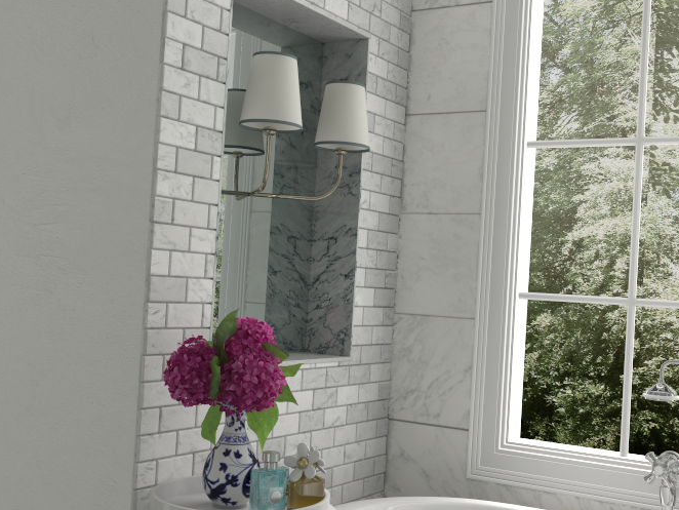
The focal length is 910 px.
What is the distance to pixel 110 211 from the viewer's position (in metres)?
2.42

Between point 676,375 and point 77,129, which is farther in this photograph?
point 676,375

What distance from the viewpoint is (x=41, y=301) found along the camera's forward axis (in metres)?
2.54

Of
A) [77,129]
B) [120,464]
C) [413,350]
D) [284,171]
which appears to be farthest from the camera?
[413,350]

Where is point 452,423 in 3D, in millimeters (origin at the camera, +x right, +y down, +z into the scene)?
(397, 589, 3155)

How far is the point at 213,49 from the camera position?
2488 mm

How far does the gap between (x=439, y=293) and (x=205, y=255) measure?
40.4 inches

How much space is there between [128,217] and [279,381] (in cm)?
62

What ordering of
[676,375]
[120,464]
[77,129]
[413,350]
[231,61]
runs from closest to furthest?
[120,464] < [77,129] < [231,61] < [413,350] < [676,375]

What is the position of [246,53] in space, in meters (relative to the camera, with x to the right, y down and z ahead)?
(-0.29, -0.63, 2.89)

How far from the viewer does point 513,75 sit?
10.2 feet

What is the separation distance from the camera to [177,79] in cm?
238

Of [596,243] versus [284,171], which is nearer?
[284,171]

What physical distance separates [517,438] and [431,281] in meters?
0.63

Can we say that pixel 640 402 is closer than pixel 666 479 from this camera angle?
No

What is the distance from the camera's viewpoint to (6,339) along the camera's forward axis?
2.62 meters

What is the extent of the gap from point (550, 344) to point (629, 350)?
218 inches

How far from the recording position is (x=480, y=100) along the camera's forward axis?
3172 millimetres

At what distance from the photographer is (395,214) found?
331 centimetres

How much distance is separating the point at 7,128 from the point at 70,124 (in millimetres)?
262

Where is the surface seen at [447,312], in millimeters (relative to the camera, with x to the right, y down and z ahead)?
(383, 203, 3194)

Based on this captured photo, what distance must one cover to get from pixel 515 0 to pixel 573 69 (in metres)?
5.48

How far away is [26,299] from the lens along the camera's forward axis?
2.58m
